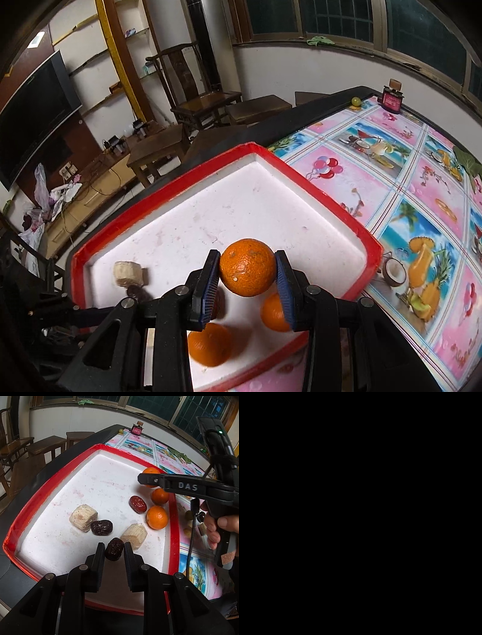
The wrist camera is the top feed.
What's the range from the camera to the orange at [247, 266], in cm? Answer in a sentence.
The orange at [247, 266] sits about 10cm away.
Relative to the point at [254, 109], how far back does the point at [289, 75] sit, in cm? Answer in a sentence.
The point at [289, 75] sits 25cm further back.
What's the depth to the point at [129, 176], in cm? Tell me briefly.
Roughly 137cm.
